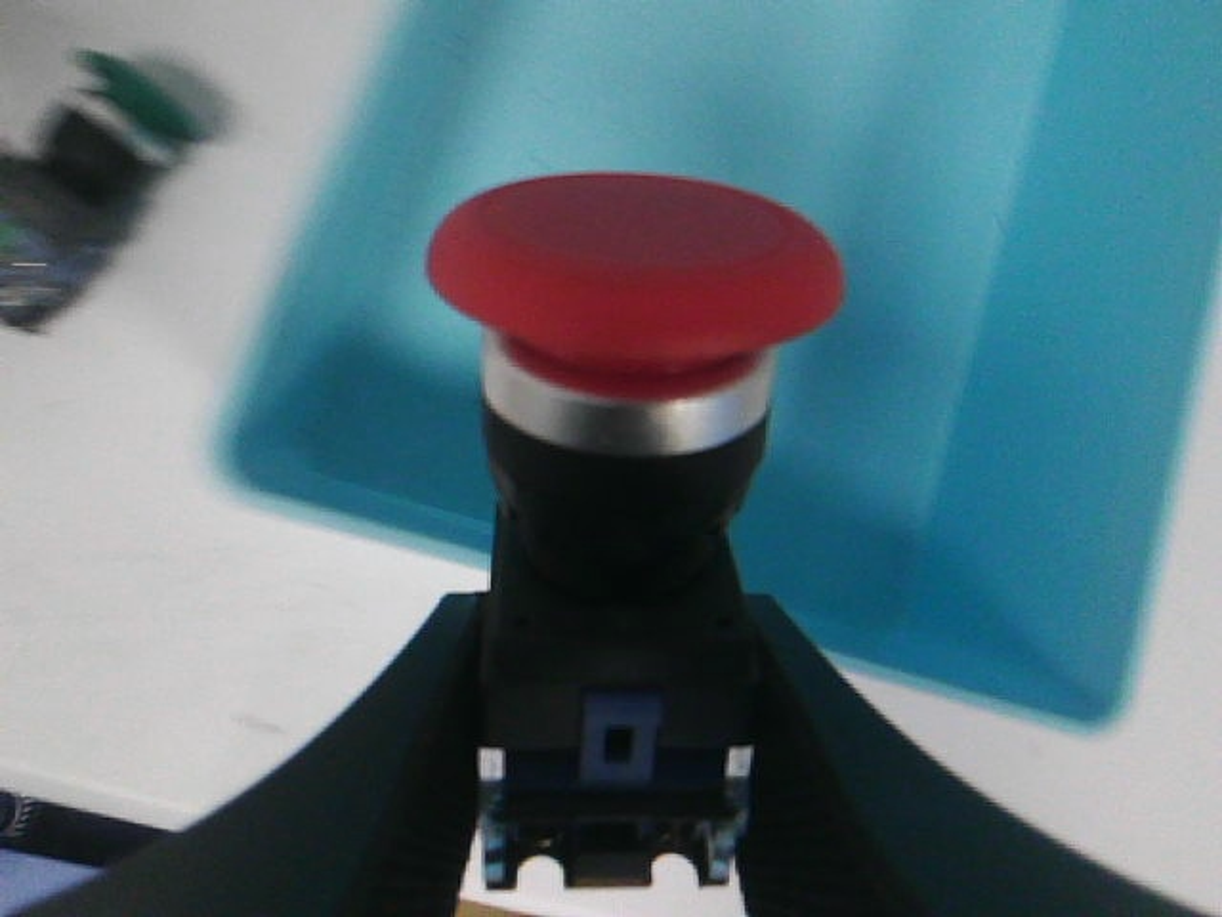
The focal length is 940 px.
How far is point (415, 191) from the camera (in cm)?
30.9
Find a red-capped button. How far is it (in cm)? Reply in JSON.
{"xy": [621, 276], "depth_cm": 8.0}
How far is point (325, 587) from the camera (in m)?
0.298
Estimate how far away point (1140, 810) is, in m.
0.374
